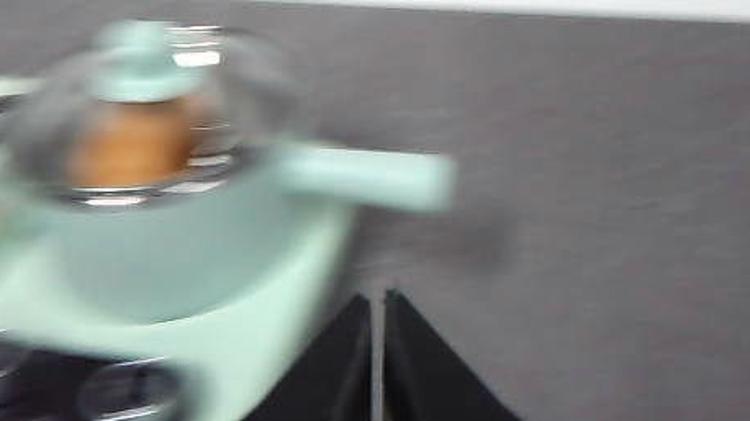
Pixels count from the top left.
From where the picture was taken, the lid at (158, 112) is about 40 cm away.
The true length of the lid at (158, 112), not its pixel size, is 16 cm.
